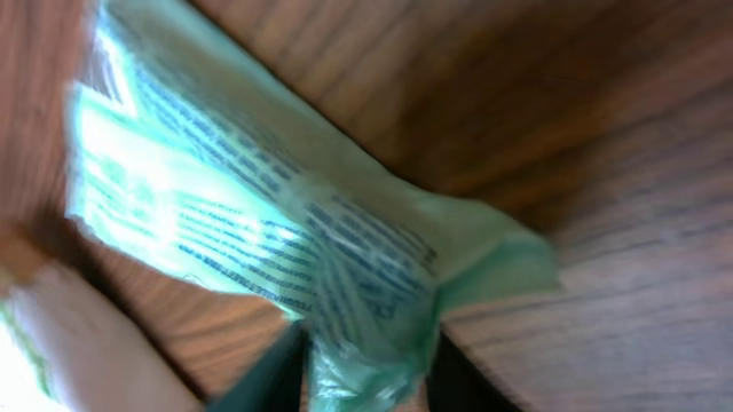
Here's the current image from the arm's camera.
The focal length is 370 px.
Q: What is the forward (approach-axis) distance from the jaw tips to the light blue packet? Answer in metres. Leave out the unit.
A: 0.013
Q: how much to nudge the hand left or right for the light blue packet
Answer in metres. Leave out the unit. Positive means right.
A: -0.034
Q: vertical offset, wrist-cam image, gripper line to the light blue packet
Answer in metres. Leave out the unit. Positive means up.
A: 0.036
